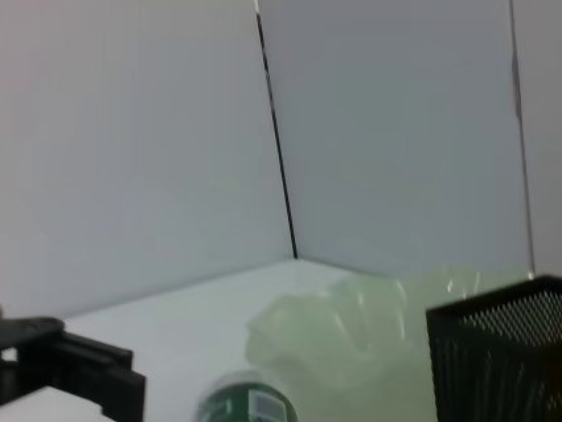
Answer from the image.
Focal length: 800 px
How far away from the viewer does pixel [3, 166] sit (inches)?

Maybe 33 in.

How far away from the viewer does pixel [538, 418] sit (inches)?

Maybe 12 in.

How far away from the viewer does pixel [524, 287] sit (inches)?

Maybe 14 in.

How far away from the viewer does pixel [554, 326] sit (inches)?

Maybe 14 in.

How far away from the viewer does pixel [258, 114] sit (inches)?

Maybe 37 in.

How far away from the viewer does pixel [304, 16] sit (inches)?

Maybe 34 in.

dist pixel [304, 16] to pixel [554, 326] (inches)?

Estimated: 23 in.

